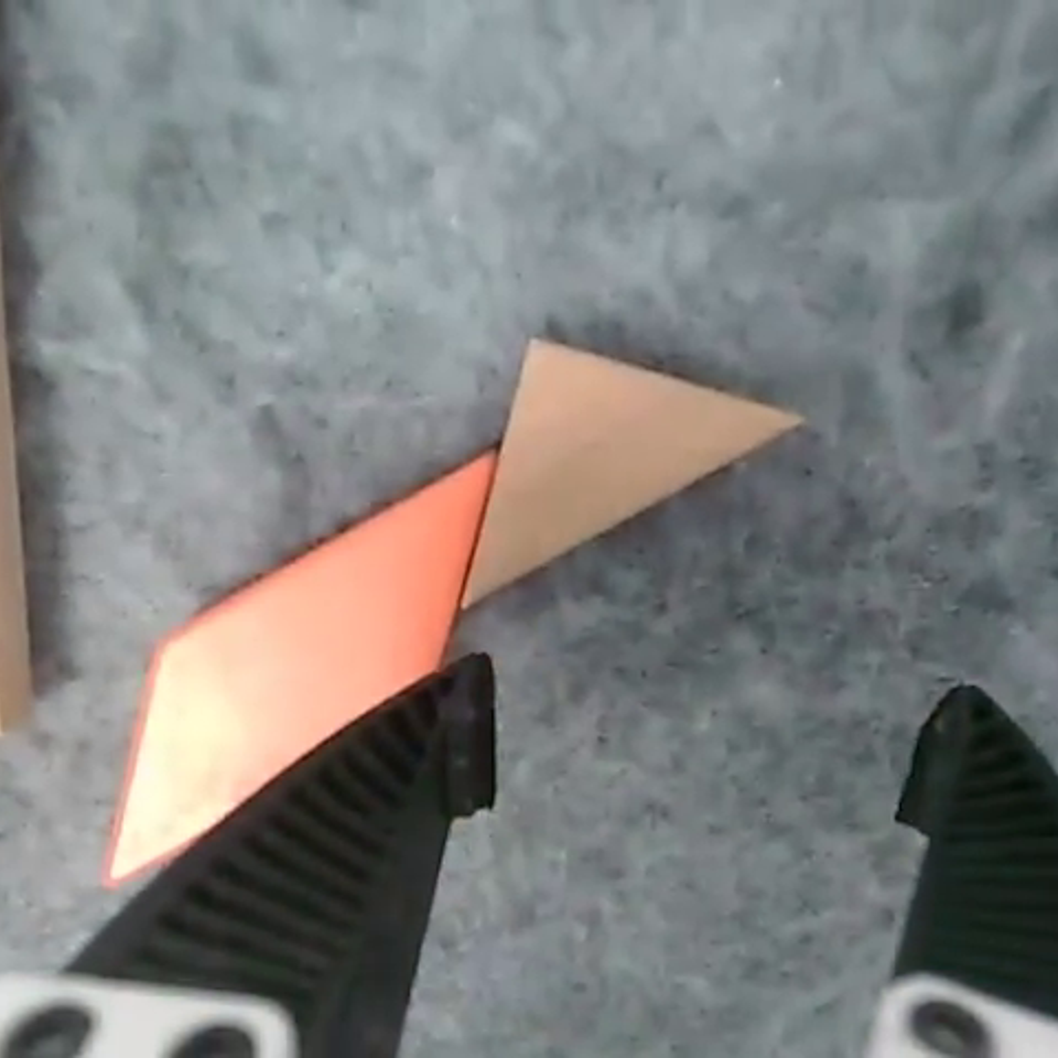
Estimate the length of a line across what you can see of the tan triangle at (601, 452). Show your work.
Real size ≈ 2.4 cm
Opposite edges: (540, 341), (635, 515)
Size in the image = √((635 − 540)² + (515 − 341)²) = 198 px
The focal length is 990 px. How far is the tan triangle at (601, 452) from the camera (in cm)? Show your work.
Distance from the camera = focal length × real size / size in the image = 990 × 2.4 / 198 = 12.0 cm
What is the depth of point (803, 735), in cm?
13.6
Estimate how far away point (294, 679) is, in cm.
12.5
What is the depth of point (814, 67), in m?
0.120
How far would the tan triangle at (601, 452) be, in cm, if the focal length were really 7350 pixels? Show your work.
Distance from the camera = focal length × real size / size in the image = 7350 × 2.4 / 198 = 89.1 cm
